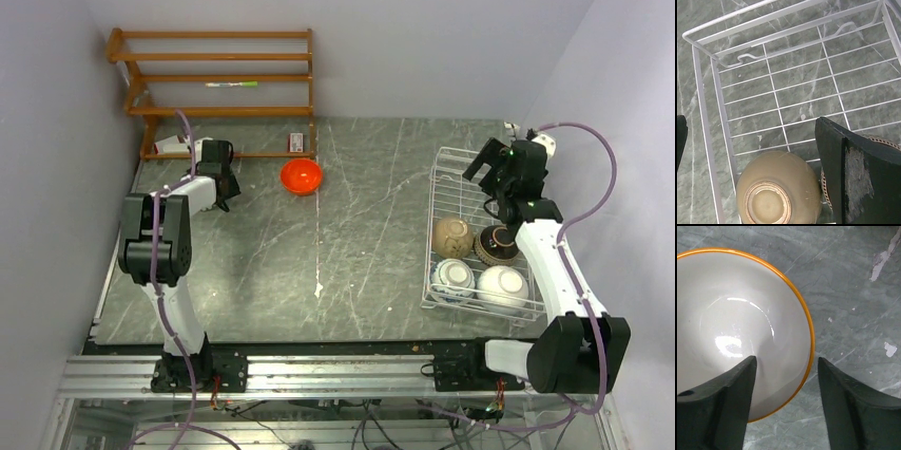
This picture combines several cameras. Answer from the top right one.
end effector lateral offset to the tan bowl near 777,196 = right by 2.3 cm
